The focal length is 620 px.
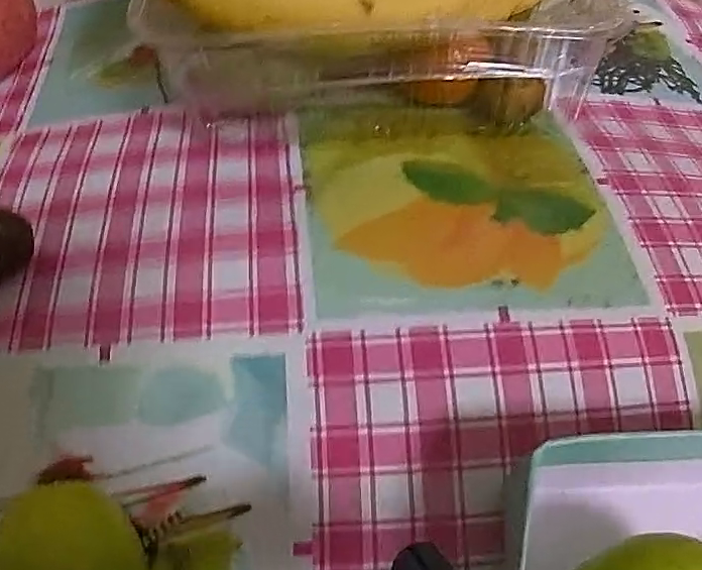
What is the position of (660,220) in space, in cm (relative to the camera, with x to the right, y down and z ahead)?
(11.8, -2.8, 21.3)

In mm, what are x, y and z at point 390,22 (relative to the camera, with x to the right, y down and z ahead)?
(18, -86, 192)

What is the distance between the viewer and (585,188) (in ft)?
0.727

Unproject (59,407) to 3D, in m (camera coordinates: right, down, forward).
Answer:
(-0.086, 0.036, 0.166)

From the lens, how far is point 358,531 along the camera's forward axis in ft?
0.502

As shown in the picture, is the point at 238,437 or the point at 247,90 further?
the point at 247,90

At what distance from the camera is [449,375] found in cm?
17.4

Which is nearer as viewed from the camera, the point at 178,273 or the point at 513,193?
the point at 178,273

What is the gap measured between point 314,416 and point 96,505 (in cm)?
6.5

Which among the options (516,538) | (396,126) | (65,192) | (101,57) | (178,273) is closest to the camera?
(516,538)

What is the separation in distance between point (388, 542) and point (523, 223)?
0.378ft

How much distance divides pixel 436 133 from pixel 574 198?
5.8cm

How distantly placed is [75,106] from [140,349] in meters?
0.145

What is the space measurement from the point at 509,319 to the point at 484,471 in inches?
1.83

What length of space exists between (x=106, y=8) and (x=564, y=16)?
0.241 meters

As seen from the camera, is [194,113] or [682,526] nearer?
[682,526]

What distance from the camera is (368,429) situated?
0.167m

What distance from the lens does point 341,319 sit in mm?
182

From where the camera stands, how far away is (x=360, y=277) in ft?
0.627

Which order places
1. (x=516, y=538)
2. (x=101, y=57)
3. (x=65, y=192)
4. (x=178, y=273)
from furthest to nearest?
(x=101, y=57) > (x=65, y=192) > (x=178, y=273) > (x=516, y=538)

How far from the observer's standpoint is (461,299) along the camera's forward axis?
18.8 centimetres

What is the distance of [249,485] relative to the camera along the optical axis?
15.8 cm

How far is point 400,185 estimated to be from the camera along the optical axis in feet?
0.712
